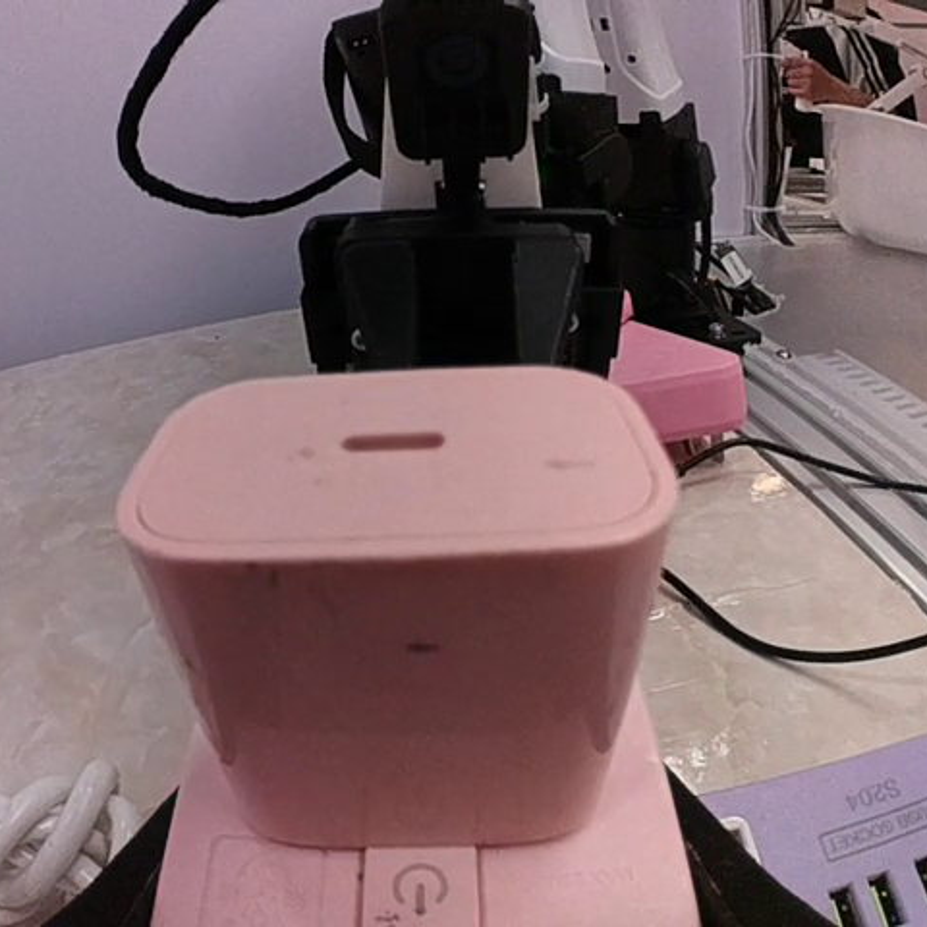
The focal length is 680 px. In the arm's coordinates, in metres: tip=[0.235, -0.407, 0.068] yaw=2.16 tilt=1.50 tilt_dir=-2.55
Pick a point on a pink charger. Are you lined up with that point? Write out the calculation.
Pink charger: pixel (400, 568)
Where the gripper would land if it went straight down: (421, 802)
Offset right in the picture ≈ 0.006 m, after correcting for the viewing angle (in raw pixels, the point is left of the landing spot)
Offset up in the picture ≈ -0.020 m, after correcting for the viewing angle (in raw pixels, the point is above the landing spot)
Picture right, in the arm's axes = (cos(yaw), sin(yaw)) = (cos(2.16), sin(2.16)) = (-0.556, 0.831)
Picture up, in the arm's axes = (-sin(yaw), cos(yaw)) = (-0.831, -0.556)
Move = offset right × picture right + offset up × picture up = 0.006 × (-0.556, 0.831) + (-0.020) × (-0.831, -0.556) = (0.013, 0.016) m
Goal = tip + move = (0.235, -0.407) + (0.013, 0.016) = (0.248, -0.391) m
Distance to move = √(0.013² + 0.016²) = 0.021 m
Lined up (within 0.02 m)? 0.021 ≥ 0.02, so no
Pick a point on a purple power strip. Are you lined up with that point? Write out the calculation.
Purple power strip: pixel (889, 835)
Where the gripper would land if it went straight down: (421, 802)
Offset right in the picture ≈ 0.095 m
Offset up in the picture ≈ -0.006 m
Picture right, in the arm's axes = (cos(yaw), sin(yaw)) = (cos(2.16), sin(2.16)) = (-0.556, 0.831)
Picture up, in the arm's axes = (-sin(yaw), cos(yaw)) = (-0.831, -0.556)
Move = offset right × picture right + offset up × picture up = 0.095 × (-0.556, 0.831) + (-0.006) × (-0.831, -0.556) = (-0.048, 0.082) m
Goal = tip + move = (0.235, -0.407) + (-0.048, 0.082) = (0.187, -0.325) m
Distance to move = √((-0.048)² + 0.082²) = 0.095 m
Lined up (within 0.02 m)? 0.095 ≥ 0.02, so no
